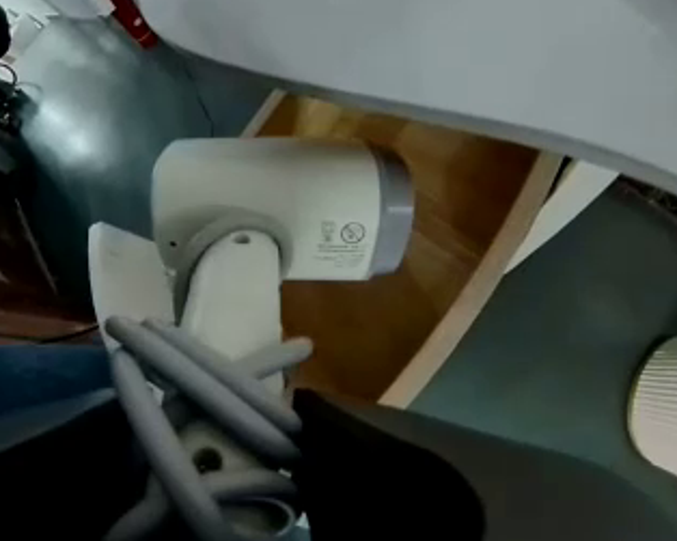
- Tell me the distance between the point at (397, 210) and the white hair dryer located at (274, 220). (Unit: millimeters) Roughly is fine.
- Looks like 52 millimeters.
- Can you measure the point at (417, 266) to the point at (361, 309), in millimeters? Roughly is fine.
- 65 millimeters
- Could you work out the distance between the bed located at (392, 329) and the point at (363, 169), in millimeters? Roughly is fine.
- I can't see the bed here.
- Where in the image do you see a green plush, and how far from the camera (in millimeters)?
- No green plush in view, so I can't say.
